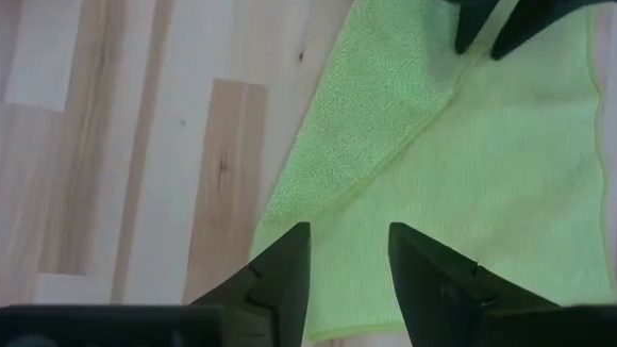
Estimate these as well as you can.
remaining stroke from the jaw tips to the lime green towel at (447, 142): 15.5 centimetres
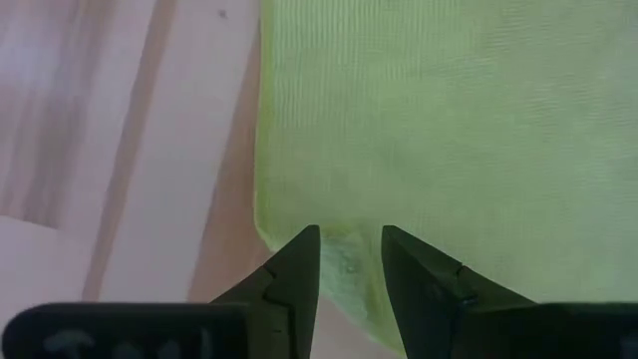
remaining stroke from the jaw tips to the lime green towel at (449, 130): 3.4 centimetres
